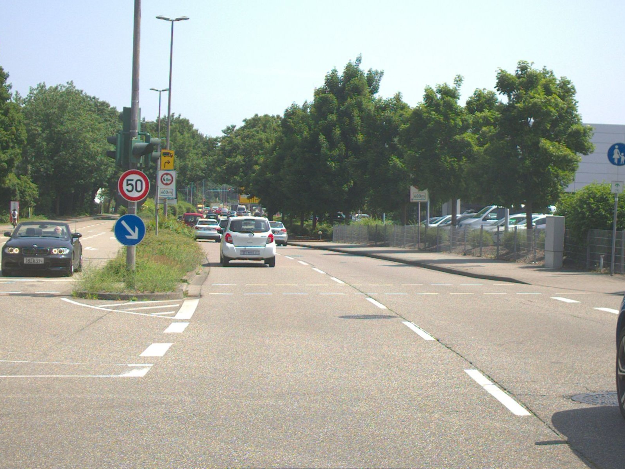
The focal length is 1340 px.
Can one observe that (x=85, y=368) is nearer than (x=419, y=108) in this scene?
Yes

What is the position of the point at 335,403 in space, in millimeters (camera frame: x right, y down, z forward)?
(184, 1326, 10571)

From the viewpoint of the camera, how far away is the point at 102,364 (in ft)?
43.6

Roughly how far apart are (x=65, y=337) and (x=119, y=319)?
9.01ft

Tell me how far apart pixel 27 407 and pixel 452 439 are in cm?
346

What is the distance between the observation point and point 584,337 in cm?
1624

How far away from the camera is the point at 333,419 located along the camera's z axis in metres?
9.89

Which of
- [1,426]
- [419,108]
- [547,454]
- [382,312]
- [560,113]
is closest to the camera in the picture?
[547,454]

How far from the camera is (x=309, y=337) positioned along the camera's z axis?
16.2 m

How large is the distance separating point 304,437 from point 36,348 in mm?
6813

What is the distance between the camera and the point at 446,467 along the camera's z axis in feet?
26.2

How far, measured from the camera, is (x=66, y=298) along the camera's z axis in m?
23.4

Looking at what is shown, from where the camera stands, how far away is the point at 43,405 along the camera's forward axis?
34.4 ft

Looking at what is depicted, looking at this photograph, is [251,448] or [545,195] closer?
[251,448]

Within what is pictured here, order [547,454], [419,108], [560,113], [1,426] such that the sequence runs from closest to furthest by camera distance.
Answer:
[547,454]
[1,426]
[560,113]
[419,108]

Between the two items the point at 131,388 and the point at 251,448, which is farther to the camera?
the point at 131,388

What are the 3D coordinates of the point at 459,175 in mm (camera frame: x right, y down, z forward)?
(6161, -2461, 55969)

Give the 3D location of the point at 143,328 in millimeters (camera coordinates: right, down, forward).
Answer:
(-2229, 1226, 17645)

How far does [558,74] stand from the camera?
4536cm

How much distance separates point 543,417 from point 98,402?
347 centimetres

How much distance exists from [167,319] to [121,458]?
1097 cm

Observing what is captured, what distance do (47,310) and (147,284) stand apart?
171 inches

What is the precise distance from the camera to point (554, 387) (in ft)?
38.4
